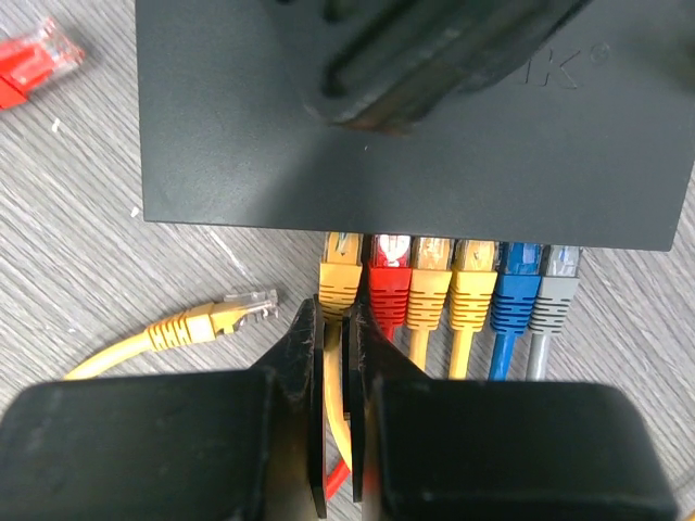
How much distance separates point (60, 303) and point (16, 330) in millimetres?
19

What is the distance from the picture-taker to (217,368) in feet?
0.51

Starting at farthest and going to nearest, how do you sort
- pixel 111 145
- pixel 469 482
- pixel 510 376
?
1. pixel 510 376
2. pixel 111 145
3. pixel 469 482

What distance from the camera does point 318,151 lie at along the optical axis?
0.372 feet

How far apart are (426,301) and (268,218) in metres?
0.06

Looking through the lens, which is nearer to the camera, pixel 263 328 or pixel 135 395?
pixel 135 395

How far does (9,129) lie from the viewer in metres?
0.13

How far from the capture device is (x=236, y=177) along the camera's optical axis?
114 millimetres

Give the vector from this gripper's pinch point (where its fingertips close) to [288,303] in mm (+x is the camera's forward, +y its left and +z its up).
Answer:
(3, 19, 2)

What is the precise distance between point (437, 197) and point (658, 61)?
2.76 inches

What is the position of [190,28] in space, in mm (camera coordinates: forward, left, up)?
(104, 39, 57)

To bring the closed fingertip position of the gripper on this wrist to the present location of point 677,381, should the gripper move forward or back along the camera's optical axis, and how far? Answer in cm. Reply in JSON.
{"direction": "forward", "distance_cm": 2.3}

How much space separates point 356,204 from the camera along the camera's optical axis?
11.8 cm

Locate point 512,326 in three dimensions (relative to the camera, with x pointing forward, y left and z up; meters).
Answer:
(0.145, -0.056, -0.023)

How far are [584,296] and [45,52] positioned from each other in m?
0.19

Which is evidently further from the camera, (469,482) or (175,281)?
(175,281)

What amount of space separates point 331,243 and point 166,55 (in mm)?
67

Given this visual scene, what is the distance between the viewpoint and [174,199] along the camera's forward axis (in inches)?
4.52

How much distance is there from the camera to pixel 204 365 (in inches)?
6.12

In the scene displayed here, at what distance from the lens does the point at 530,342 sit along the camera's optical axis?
163mm

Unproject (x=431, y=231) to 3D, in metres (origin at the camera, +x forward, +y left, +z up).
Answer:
(0.122, -0.024, 0.008)

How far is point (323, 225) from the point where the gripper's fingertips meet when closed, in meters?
0.04

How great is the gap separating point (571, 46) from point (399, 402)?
0.376ft

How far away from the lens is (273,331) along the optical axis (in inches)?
6.08

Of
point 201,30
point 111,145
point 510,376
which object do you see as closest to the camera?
point 201,30

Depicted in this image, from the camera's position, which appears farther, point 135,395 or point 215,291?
point 215,291

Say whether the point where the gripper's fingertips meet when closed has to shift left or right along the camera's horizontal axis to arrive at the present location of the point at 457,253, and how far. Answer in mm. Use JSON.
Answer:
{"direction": "right", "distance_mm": 38}
